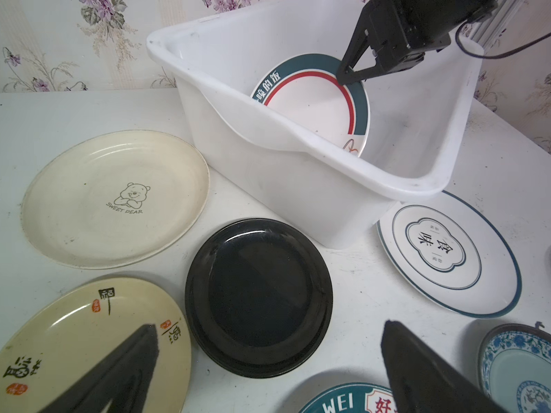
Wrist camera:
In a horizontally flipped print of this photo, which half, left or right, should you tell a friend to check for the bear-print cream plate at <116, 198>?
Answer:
right
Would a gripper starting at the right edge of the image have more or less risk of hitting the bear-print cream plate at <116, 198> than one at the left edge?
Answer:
less
